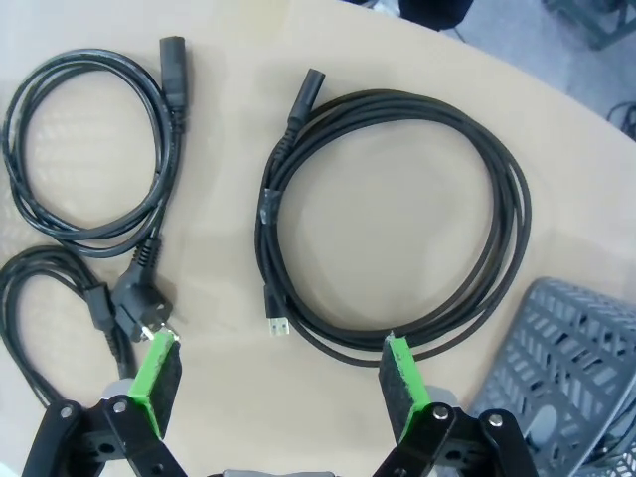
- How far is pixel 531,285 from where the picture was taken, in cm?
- The camera is 22.9 cm from pixel 531,285.
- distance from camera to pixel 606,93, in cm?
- It's 92.7 cm away.
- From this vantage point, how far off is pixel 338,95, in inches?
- Roughly 8.0 in from the viewpoint.
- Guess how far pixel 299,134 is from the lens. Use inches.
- Estimated at 8.1 in.
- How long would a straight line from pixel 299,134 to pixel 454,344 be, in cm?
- Around 17.3 cm.
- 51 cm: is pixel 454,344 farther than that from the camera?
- No.
